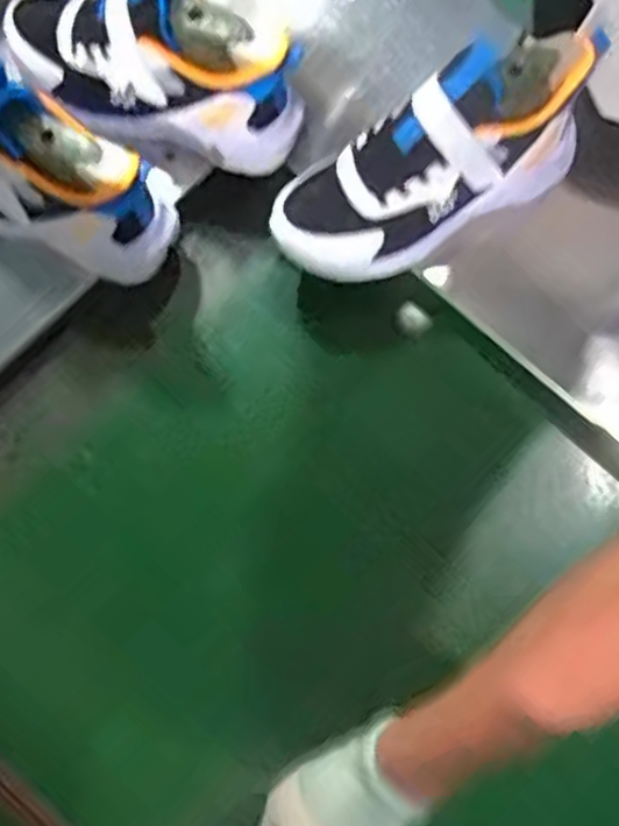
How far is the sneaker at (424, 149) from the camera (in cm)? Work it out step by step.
Opposite edges: (297, 269), (606, 33)
True size across the line of sight ~ 30.4 cm
Size in pixels = sqrt((606 - 297)**2 + (269 - 33)**2) = 389 px
Focal length ~ 780 px
Depth = focal length * true size / size in pixels = 780 * 30.4 / 389 = 61.0 cm
